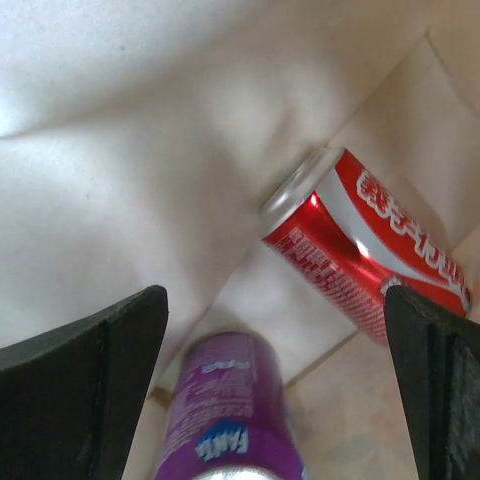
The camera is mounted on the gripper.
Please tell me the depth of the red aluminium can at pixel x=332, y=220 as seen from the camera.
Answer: About 18cm.
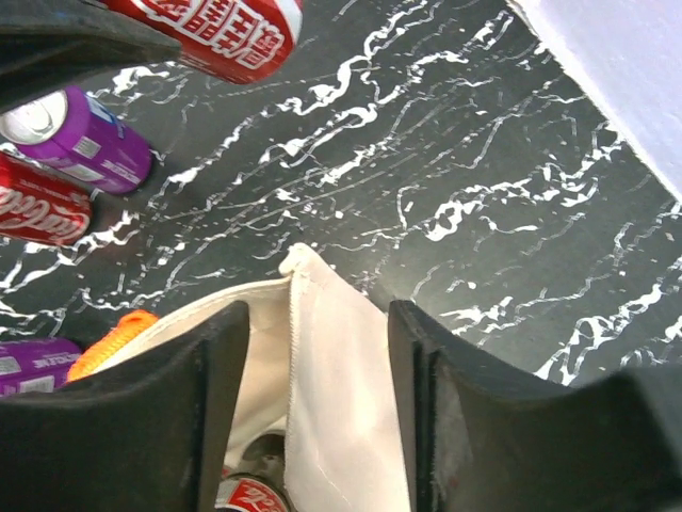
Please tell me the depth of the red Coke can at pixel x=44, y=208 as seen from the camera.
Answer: About 34cm.
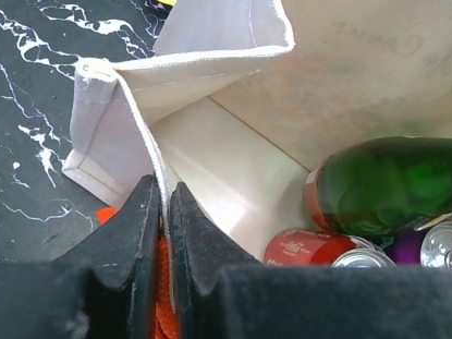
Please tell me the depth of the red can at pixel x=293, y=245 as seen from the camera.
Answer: About 33cm.
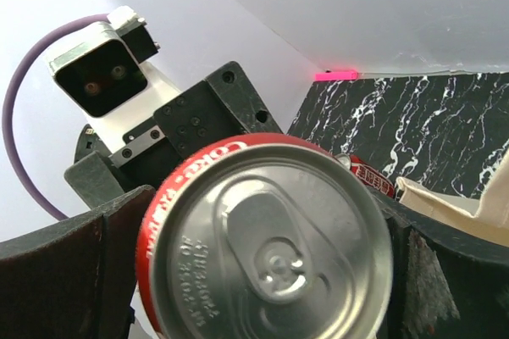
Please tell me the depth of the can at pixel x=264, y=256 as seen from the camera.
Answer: About 9cm.
